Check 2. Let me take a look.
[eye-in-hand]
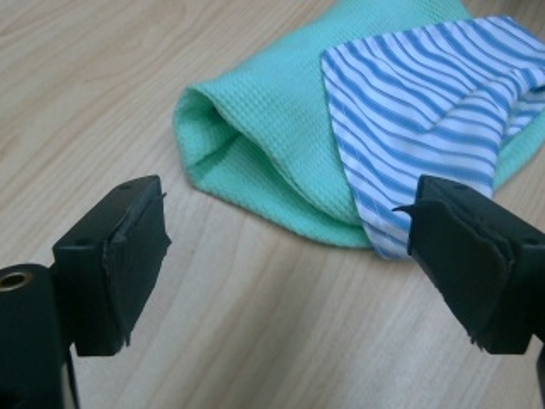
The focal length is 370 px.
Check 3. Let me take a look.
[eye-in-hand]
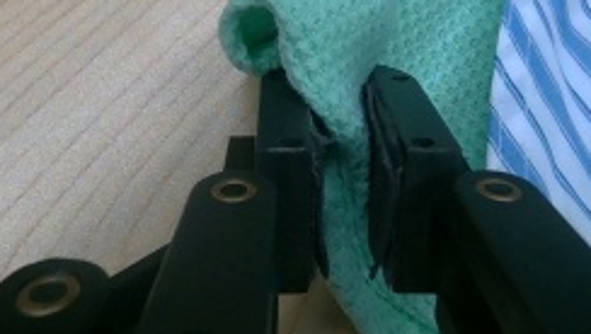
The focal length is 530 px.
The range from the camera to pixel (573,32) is 11 cm.
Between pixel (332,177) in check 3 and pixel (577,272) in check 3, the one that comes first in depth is pixel (577,272) in check 3.
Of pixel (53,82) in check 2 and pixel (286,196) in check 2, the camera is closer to pixel (286,196) in check 2.
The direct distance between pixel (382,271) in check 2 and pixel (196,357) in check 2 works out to 8 cm.
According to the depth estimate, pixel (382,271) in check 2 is 15 cm from the camera.
